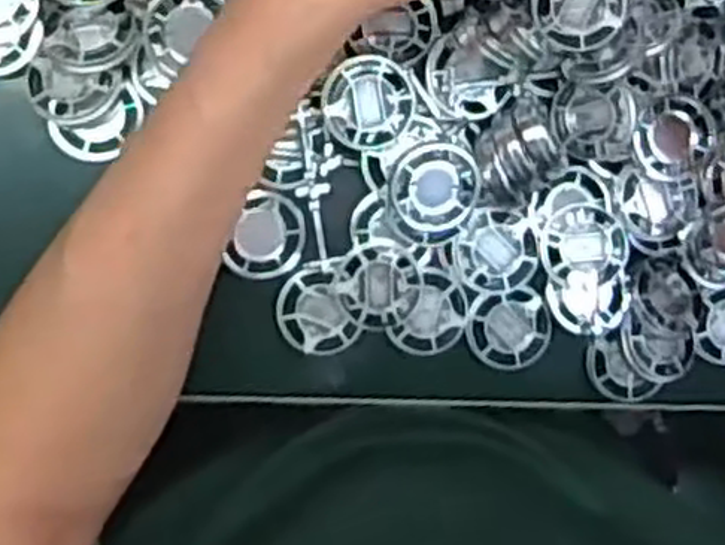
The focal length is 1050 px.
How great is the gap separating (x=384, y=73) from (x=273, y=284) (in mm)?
110

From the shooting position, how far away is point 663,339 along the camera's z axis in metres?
0.490

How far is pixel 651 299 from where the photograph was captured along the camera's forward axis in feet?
1.615

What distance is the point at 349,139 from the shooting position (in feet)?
1.500

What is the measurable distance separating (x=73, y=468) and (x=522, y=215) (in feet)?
0.717

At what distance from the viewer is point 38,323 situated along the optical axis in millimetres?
397

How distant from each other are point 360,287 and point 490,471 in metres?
0.120

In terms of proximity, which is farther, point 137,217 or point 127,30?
point 127,30

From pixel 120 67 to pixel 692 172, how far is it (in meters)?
0.260

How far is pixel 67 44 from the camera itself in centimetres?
44.5

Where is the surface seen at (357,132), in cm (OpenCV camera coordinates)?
(-0.2, -6.1, 45.6)

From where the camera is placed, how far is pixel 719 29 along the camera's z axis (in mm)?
477

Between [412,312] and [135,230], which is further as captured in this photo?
[412,312]

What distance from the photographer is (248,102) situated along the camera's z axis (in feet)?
1.182

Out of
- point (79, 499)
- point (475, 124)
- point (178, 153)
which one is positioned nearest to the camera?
point (178, 153)

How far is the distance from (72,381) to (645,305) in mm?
255

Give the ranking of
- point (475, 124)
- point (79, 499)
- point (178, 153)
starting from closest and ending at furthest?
point (178, 153)
point (79, 499)
point (475, 124)

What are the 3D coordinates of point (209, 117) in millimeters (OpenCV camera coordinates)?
(-52, -53, 360)

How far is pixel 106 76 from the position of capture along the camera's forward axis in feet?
1.473

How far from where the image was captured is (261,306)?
49.2cm

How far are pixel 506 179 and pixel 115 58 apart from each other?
17.5 cm

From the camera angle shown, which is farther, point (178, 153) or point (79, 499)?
point (79, 499)

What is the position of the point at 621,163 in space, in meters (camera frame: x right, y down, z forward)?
(0.120, -0.050, 0.481)
